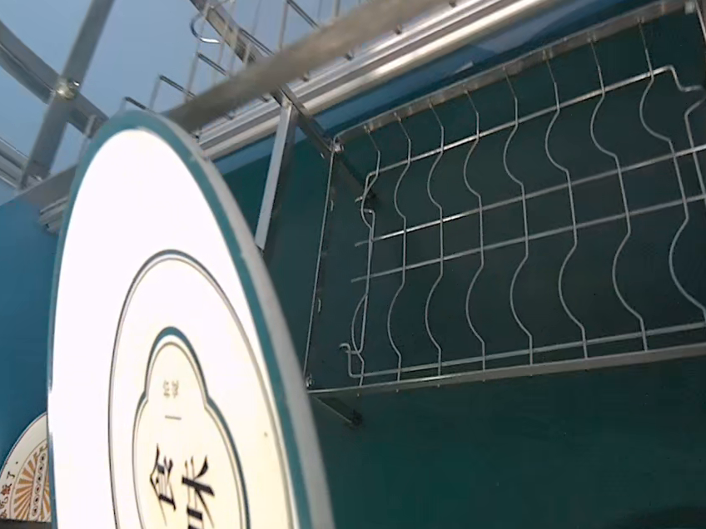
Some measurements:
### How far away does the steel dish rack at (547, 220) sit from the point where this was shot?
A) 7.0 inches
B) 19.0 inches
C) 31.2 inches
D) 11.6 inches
B)

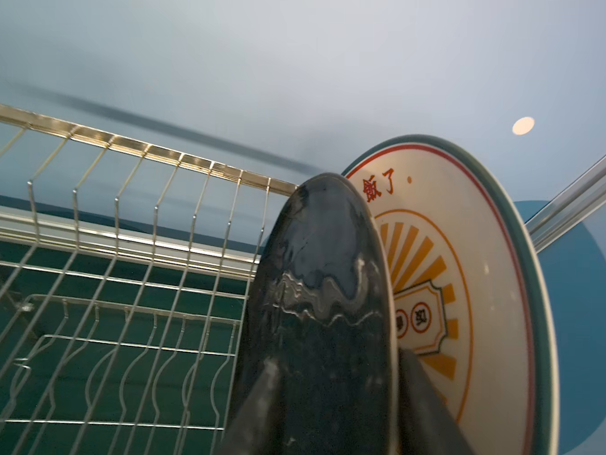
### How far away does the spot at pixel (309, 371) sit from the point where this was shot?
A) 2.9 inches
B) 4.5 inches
B)

